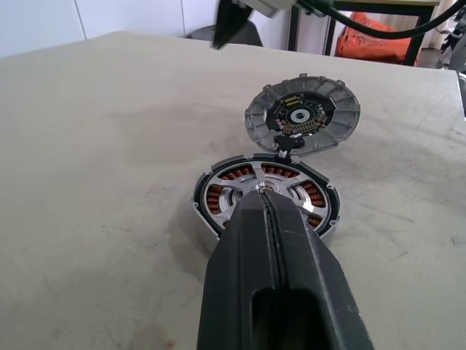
**the lid, width
Report lengths in millimetres.**
The lid is approximately 91 millimeters in width.

**What's the camera depth reading for the lid, in millimetres?**
The camera is separated from the lid by 240 millimeters.

